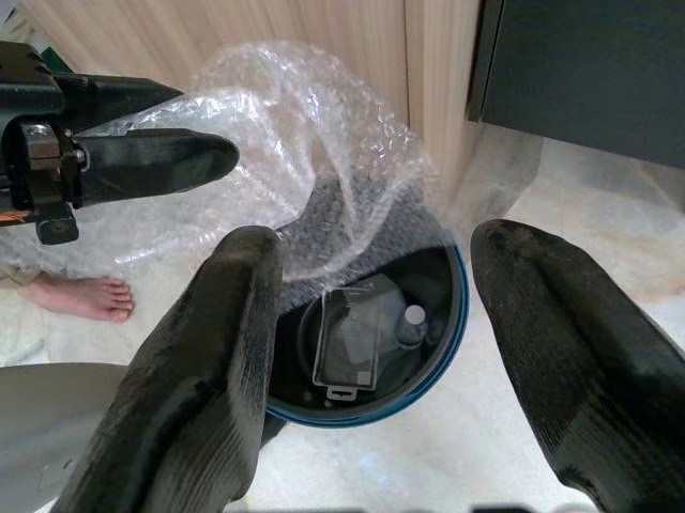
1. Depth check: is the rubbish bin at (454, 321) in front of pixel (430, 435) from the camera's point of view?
Yep
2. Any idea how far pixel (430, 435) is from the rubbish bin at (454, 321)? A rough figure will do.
About 0.28 m
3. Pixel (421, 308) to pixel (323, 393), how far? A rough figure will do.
About 0.17 m
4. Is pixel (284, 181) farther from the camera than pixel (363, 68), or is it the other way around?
Pixel (363, 68)
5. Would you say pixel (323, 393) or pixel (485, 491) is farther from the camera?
Pixel (485, 491)
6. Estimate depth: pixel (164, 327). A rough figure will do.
About 0.06 m
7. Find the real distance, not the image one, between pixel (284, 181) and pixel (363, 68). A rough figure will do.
About 0.23 m
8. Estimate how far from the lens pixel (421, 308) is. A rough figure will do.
About 0.58 m
